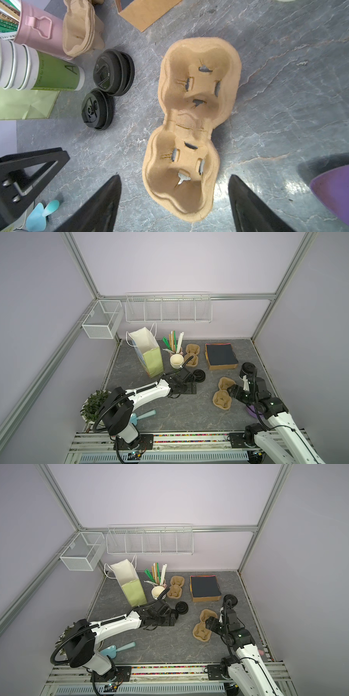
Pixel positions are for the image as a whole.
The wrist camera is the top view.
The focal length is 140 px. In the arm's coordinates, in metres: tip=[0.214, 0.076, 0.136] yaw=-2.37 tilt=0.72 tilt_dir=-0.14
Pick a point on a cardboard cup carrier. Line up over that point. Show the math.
Cardboard cup carrier: at (190, 124)
Where the gripper would land: (207, 153)
Gap right in the image ~ -0.018 m
Gap up in the image ~ 0.033 m
Image right, in the arm's axes = (cos(yaw), sin(yaw)) = (cos(-2.37), sin(-2.37)) = (-0.717, -0.697)
Image up, in the arm's axes = (-sin(yaw), cos(yaw)) = (0.697, -0.717)
Move = gap right * image right + gap up * image up = -0.018 * (-0.717, -0.697) + 0.033 * (0.697, -0.717) = (0.036, -0.011) m
Goal = tip + move = (0.214, 0.076) + (0.036, -0.011) = (0.250, 0.065) m
Length of the move = sqrt(0.036**2 + (-0.011)**2) = 0.038 m
Lined up before moving (within 0.02 m)? 0.038 >= 0.02, so no
